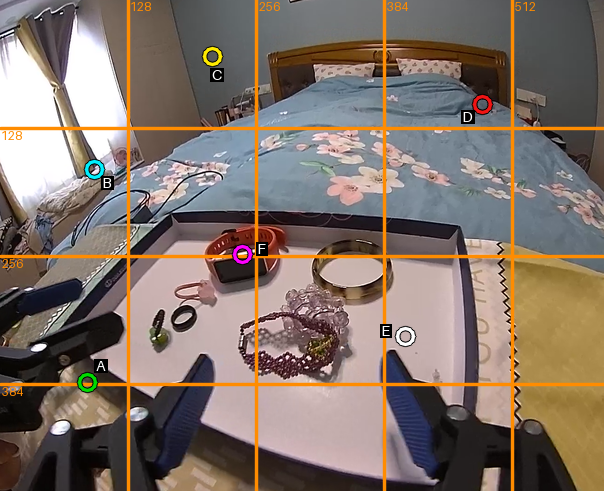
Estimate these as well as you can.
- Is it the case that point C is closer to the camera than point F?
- No
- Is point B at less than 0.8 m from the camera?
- No
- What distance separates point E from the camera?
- 0.16 m
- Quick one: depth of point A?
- 0.16 m
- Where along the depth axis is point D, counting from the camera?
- 1.26 m
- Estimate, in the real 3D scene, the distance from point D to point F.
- 1.72 m
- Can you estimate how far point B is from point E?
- 2.74 m
